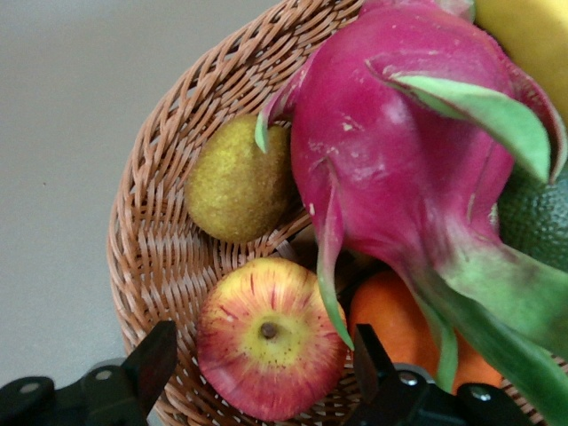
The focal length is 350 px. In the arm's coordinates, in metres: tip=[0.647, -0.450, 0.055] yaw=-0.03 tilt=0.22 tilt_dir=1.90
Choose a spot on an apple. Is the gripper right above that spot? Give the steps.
Apple: at (271, 337)
Where the gripper would land: (265, 346)
Offset right in the picture ≈ 0.005 m
Offset up in the picture ≈ 0.008 m
Picture right, in the arm's axes = (cos(yaw), sin(yaw)) = (cos(-0.03), sin(-0.03)) = (1.000, -0.030)
Picture up, in the arm's axes = (-sin(yaw), cos(yaw)) = (0.030, 1.000)
Move = offset right * picture right + offset up * picture up = 0.005 * (1.000, -0.030) + 0.008 * (0.030, 1.000) = (0.005, 0.008) m
New position = tip + move = (0.647, -0.450) + (0.005, 0.008) = (0.652, -0.442) m
Distance to move = sqrt(0.005^2 + 0.008^2) = 0.009 m
Lined up (within 0.02 m)? 0.009 < 0.02, so yes
